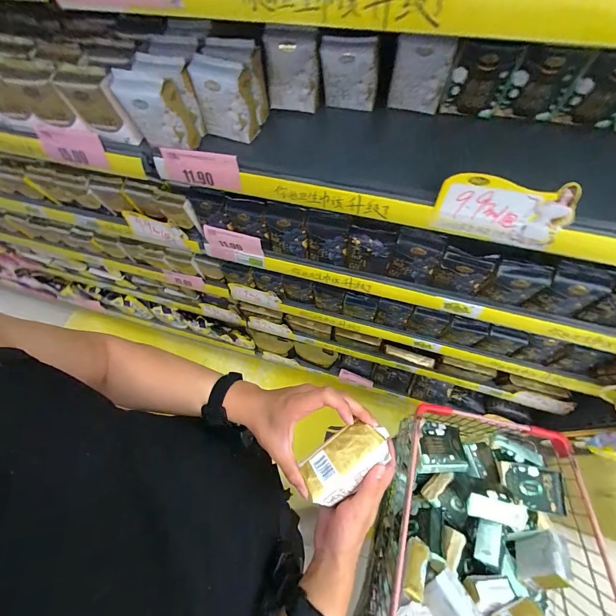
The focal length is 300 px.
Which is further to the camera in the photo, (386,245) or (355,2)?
(386,245)

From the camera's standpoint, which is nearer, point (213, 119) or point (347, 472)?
point (347, 472)

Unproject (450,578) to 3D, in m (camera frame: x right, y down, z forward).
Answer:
(0.286, 0.541, 0.601)

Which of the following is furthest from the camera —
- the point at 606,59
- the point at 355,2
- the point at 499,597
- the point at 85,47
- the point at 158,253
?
the point at 158,253

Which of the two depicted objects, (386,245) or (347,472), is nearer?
(347,472)

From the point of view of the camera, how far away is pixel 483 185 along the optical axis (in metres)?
0.409

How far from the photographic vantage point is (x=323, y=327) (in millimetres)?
1022

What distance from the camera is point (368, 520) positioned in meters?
0.337

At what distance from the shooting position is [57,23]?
510 millimetres

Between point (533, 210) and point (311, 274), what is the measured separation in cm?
43.4

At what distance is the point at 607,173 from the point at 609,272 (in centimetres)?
20.3

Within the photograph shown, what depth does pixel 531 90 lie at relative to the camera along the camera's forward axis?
0.486 m

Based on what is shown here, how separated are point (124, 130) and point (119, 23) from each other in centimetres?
18.8

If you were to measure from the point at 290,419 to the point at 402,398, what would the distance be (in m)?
1.049

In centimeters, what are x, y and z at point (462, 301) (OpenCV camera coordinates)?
(33.3, -1.3, 64.6)

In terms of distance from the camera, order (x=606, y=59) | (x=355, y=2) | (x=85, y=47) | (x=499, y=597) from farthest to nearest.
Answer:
(x=499, y=597)
(x=85, y=47)
(x=606, y=59)
(x=355, y=2)

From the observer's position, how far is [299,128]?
23.29 inches

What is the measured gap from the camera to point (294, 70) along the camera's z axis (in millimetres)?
513

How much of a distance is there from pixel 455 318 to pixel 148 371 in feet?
2.220

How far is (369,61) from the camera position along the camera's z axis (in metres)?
0.475

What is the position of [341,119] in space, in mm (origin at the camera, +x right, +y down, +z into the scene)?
(65, -363, 577)

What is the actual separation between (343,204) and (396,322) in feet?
1.448

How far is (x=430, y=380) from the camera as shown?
1.153 meters
